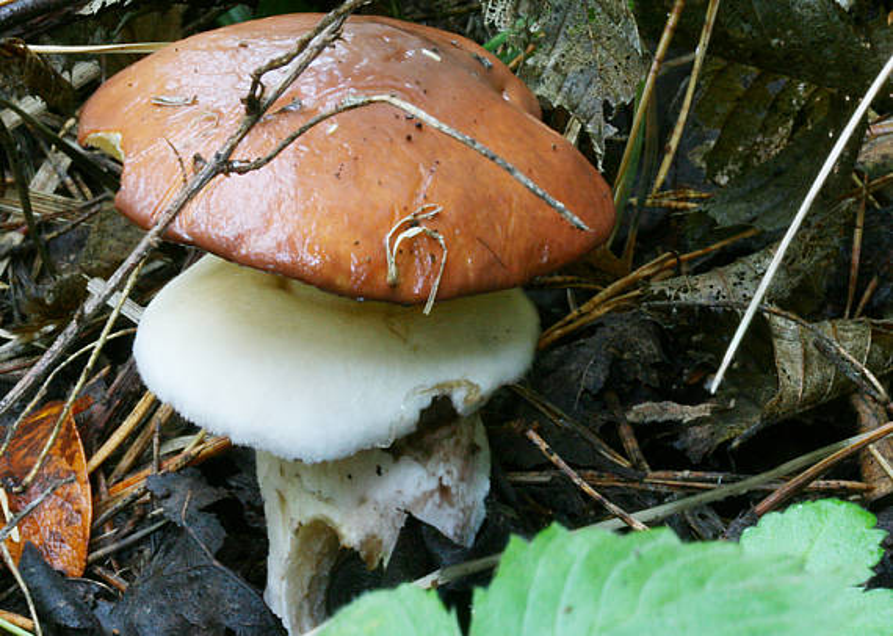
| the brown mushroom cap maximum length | 8.1 cm |
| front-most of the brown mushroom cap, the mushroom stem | The brown mushroom cap |
